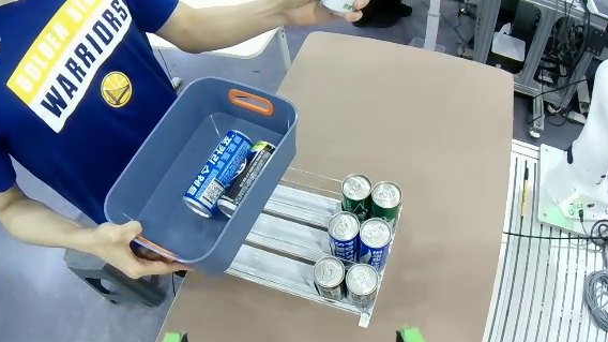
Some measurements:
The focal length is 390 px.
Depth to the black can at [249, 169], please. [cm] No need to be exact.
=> around 56cm
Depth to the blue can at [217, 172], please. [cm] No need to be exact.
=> around 55cm
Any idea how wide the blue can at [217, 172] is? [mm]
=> around 46mm
